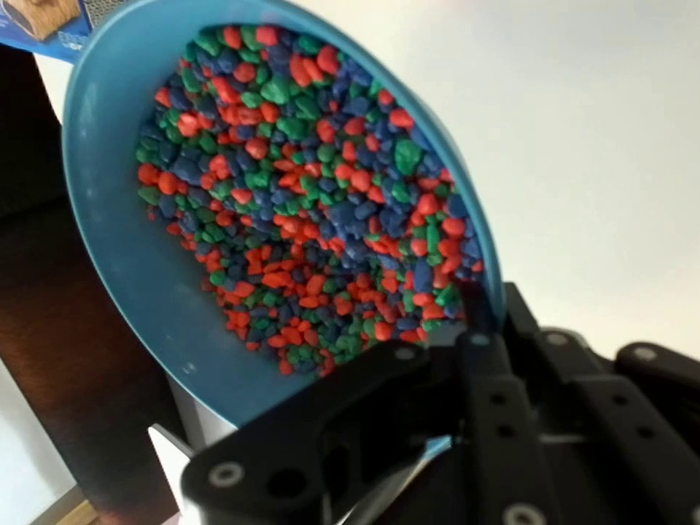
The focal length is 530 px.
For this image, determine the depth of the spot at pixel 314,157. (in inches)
7.3 in

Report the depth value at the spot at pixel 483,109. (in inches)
11.3 in

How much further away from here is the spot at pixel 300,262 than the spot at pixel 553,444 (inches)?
4.9 in

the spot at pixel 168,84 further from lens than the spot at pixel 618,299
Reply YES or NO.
NO

